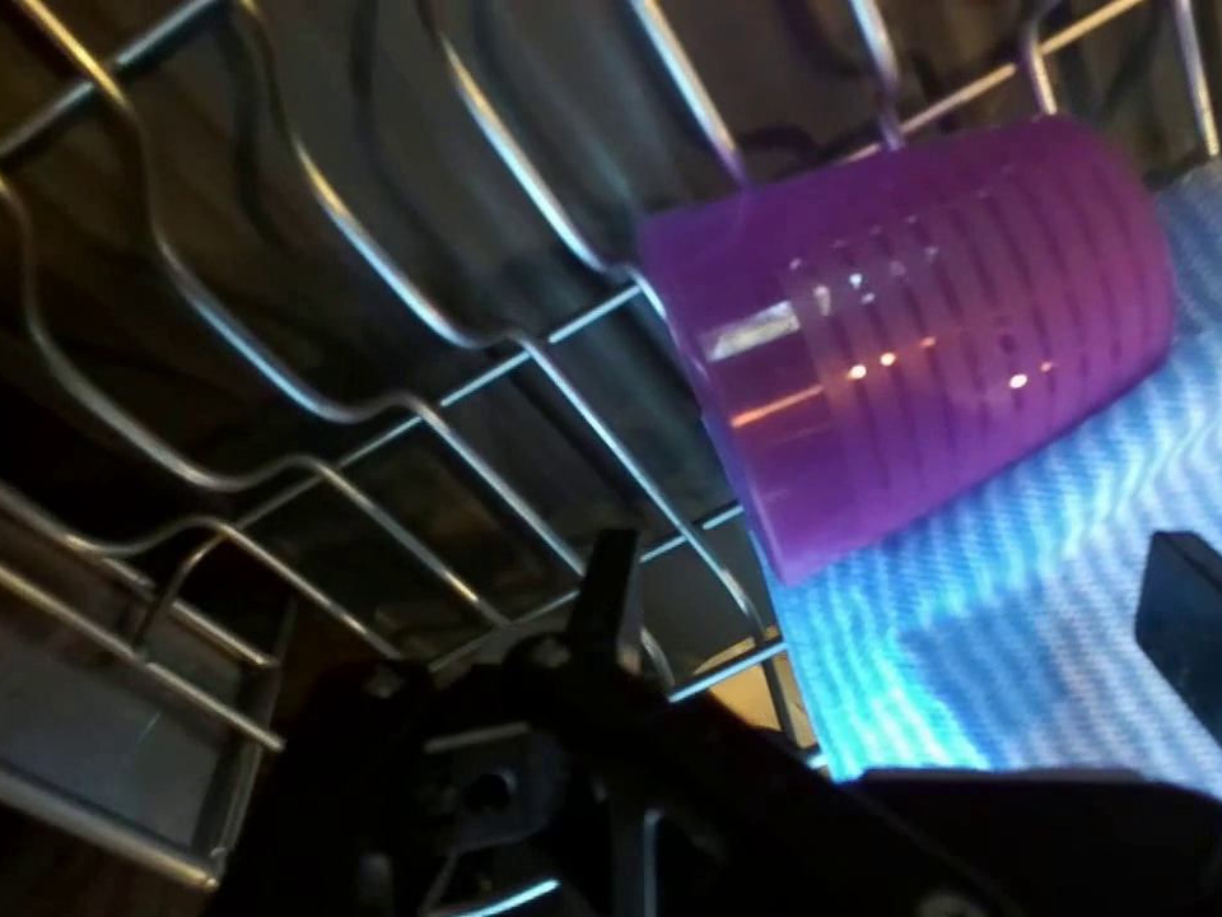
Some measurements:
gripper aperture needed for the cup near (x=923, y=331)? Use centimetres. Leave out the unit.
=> 6.2
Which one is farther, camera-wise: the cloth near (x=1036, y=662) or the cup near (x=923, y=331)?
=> cloth
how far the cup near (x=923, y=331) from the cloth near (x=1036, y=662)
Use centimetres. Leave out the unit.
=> 7.3
